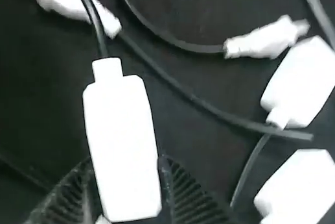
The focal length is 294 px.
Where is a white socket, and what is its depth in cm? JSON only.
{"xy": [120, 141], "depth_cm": 10.9}
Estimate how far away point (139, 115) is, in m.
0.108
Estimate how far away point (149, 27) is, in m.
0.164
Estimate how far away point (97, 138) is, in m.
0.108
